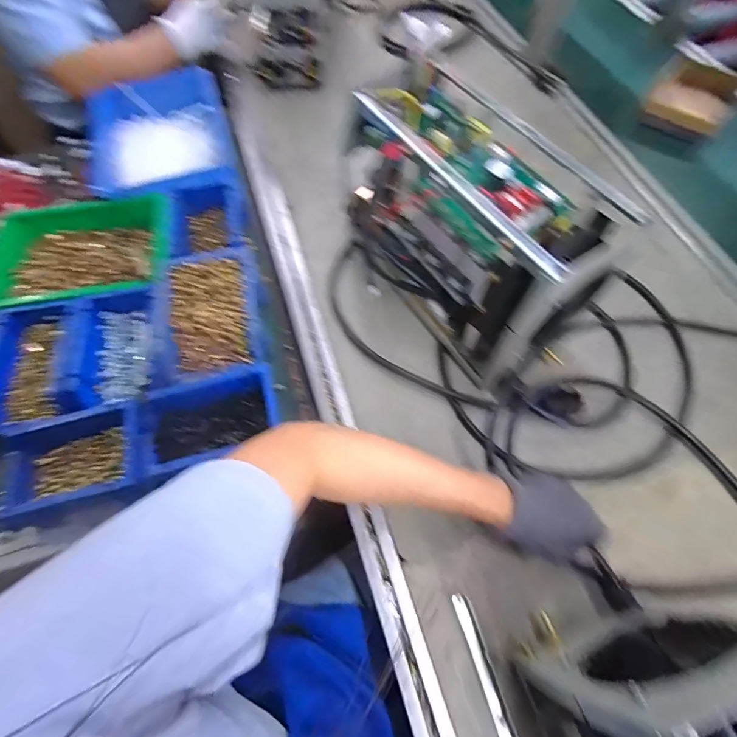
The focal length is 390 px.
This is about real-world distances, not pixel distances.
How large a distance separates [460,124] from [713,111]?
683 millimetres

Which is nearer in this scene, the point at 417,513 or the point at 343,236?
the point at 417,513

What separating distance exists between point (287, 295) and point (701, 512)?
0.602 metres

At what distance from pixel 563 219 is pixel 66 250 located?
0.692 meters

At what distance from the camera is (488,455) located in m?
0.433

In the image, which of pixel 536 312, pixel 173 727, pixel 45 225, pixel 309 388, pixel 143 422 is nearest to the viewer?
pixel 173 727

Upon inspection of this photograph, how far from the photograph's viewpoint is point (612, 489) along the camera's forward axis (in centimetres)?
48.3

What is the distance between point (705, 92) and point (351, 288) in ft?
2.690

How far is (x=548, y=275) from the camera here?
13.22 inches

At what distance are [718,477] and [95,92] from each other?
3.731 feet

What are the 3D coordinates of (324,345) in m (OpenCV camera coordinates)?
(-0.065, -0.034, 0.578)

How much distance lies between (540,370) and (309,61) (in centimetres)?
76.9

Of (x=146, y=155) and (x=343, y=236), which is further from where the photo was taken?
(x=146, y=155)

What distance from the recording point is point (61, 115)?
2.997 ft

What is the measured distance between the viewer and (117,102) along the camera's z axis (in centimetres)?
72.4

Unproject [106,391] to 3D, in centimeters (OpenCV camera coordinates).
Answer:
(-33.3, 3.0, 50.1)

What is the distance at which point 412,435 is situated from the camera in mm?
516

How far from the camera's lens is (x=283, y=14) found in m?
0.751

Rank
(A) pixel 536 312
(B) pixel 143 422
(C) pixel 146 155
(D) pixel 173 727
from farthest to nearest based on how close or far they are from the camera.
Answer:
(C) pixel 146 155, (B) pixel 143 422, (A) pixel 536 312, (D) pixel 173 727

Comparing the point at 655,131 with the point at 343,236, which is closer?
the point at 343,236

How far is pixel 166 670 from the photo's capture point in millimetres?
176

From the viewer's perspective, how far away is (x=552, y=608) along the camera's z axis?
415mm

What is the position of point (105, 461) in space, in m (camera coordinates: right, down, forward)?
(-0.306, 0.109, 0.458)
